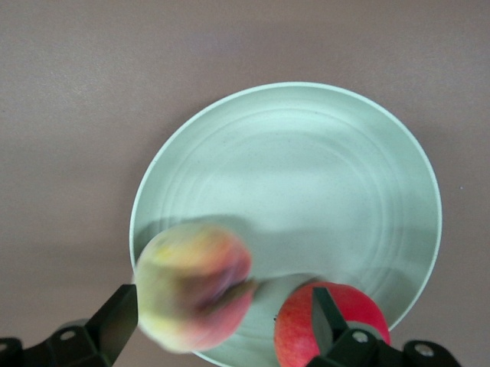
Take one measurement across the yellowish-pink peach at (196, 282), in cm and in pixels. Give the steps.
Real size ≈ 8.2 cm
Edges: (192, 223), (202, 350)
Apparent size = √((202 − 192)² + (350 − 223)²) = 127 px
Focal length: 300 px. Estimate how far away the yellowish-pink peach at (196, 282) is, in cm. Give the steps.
Depth = focal length × real size ÷ apparent size = 300 × 8.2 ÷ 127 = 19.4 cm
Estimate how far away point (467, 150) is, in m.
0.238
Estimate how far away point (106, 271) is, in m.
0.236
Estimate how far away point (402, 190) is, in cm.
23.1
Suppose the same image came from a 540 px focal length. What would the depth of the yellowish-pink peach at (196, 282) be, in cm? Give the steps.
Depth = focal length × real size ÷ apparent size = 540 × 8.2 ÷ 127 = 34.9 cm
